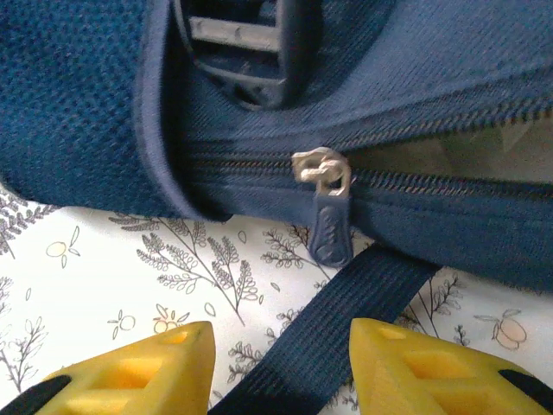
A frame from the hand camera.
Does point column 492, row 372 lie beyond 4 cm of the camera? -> Yes.
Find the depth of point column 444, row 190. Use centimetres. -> 8.9 cm.
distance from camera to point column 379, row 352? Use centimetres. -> 7.1 cm.
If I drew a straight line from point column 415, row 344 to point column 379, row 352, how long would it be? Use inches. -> 0.3 in.
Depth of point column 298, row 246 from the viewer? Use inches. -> 6.0 in.
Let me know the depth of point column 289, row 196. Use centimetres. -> 9.9 cm.
